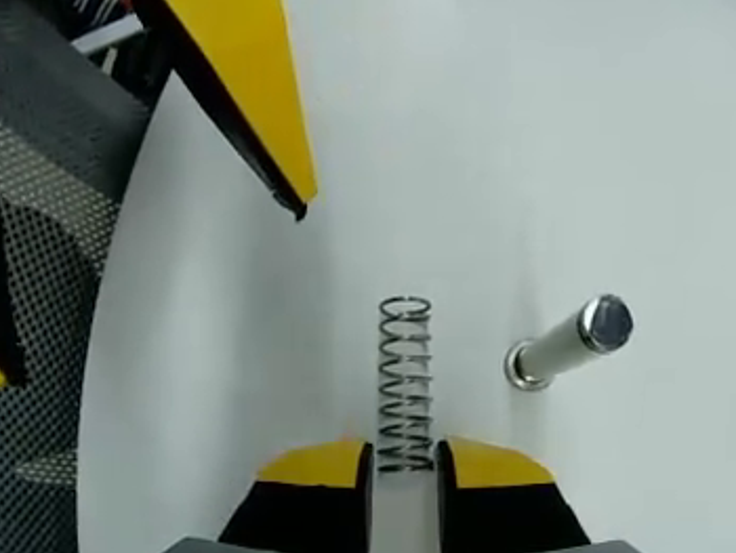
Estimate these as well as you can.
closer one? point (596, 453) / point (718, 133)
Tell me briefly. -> That would be point (596, 453).
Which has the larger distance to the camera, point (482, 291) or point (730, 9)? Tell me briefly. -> Point (730, 9) is more distant.
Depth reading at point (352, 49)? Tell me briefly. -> It's about 7.4 in away.
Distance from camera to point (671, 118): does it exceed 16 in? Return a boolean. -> False
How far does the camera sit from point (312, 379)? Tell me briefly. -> It's 5.3 in away.
